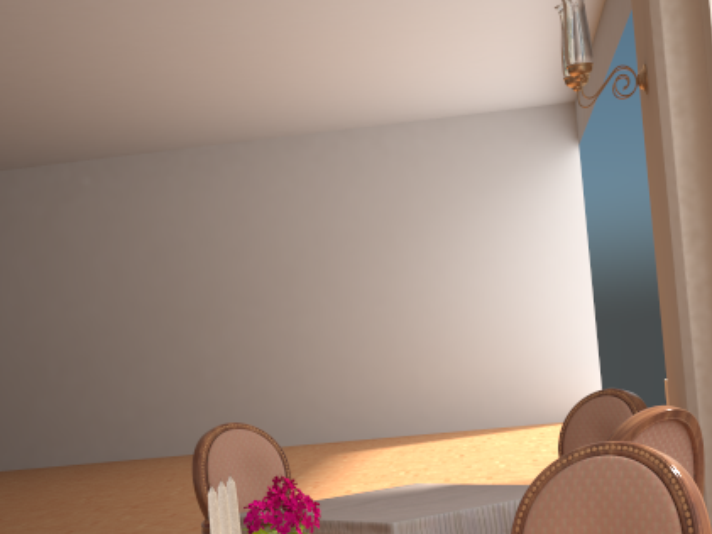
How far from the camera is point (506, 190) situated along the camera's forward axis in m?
19.2

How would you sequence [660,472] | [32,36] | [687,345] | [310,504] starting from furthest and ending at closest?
[32,36] > [687,345] > [660,472] > [310,504]

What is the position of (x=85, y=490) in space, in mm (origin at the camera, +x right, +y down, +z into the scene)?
(-2731, 2259, 14904)

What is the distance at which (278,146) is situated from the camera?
1957 centimetres

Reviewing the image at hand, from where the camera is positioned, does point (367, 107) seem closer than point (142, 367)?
Yes

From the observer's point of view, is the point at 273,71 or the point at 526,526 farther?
the point at 273,71

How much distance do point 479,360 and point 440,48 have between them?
18.1ft

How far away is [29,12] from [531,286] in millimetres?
9152

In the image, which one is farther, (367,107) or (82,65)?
(367,107)

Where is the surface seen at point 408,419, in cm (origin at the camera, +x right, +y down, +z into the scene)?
(67, 197, 1923)

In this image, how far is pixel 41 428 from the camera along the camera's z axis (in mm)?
19695

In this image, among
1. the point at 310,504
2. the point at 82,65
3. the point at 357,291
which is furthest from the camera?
the point at 357,291

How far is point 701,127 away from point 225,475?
192 centimetres

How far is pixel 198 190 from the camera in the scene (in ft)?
64.4

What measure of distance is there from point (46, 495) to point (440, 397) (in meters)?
6.17

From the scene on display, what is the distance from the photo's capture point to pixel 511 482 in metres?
11.8

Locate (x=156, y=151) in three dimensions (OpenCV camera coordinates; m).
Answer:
(-2.61, -1.51, 19.63)

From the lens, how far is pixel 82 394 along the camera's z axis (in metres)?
19.7

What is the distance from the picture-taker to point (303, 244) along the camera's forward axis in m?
19.5

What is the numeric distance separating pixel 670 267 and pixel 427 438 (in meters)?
13.5

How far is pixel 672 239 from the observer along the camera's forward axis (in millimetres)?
4831

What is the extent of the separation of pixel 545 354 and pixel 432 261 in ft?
6.09

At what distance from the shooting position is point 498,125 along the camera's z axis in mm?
19306
